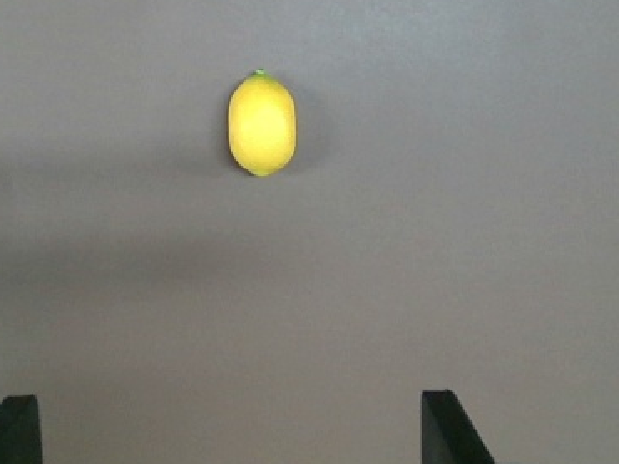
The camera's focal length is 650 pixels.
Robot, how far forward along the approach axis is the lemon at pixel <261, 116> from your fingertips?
Around 39.2 centimeters

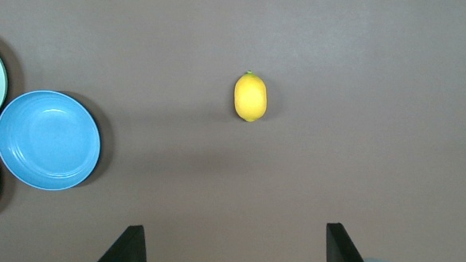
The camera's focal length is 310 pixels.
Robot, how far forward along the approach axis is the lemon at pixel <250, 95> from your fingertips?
Around 39.2 centimeters

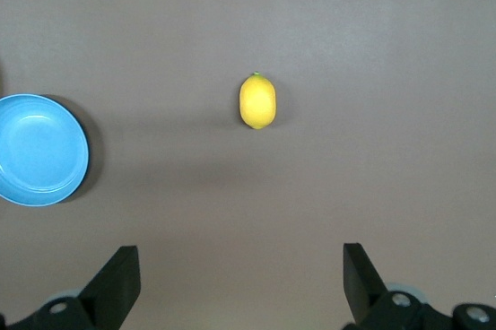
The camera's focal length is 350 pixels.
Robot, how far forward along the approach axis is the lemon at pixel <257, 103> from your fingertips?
Around 39.2 centimeters

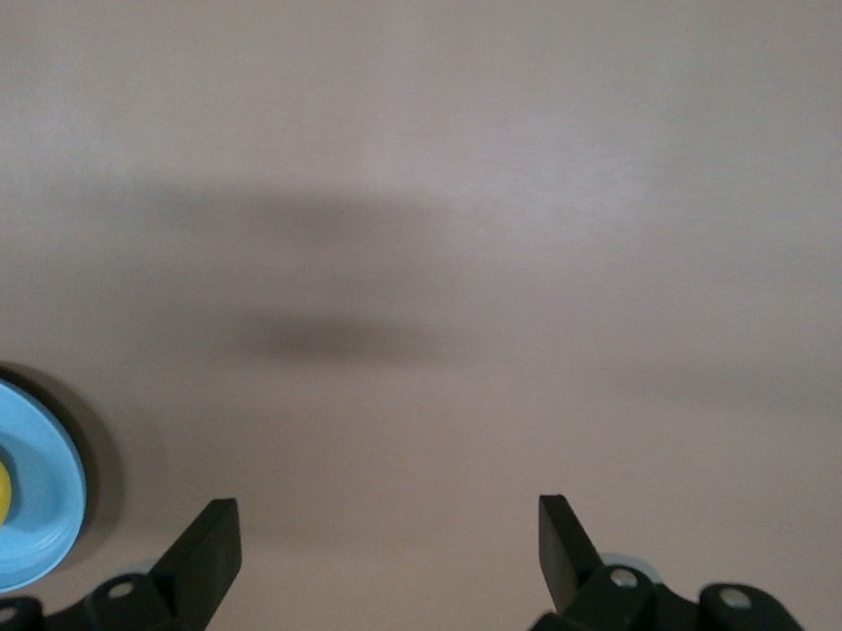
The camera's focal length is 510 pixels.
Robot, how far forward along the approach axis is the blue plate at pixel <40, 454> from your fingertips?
Around 24.2 centimeters

